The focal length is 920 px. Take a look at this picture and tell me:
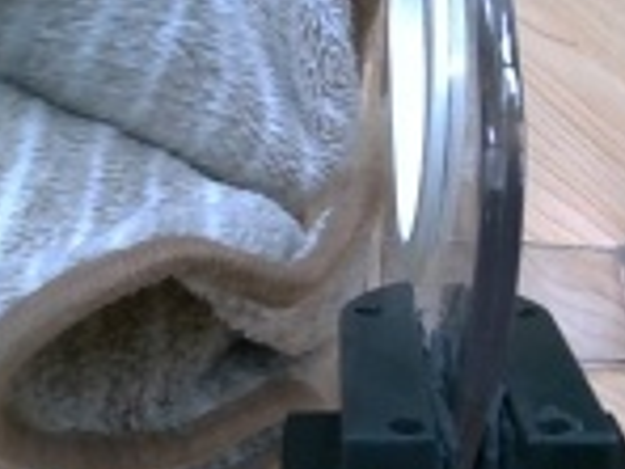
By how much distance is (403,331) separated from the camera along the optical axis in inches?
3.76

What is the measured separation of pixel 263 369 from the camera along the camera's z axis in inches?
8.21

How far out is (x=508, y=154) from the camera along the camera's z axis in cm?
7.6

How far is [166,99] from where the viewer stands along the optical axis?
18.1 centimetres

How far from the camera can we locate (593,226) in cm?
27.4

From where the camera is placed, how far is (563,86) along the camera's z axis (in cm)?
32.0

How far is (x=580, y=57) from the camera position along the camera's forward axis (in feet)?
1.09

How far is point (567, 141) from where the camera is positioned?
29.9 centimetres

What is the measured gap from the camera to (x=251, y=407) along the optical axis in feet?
0.68
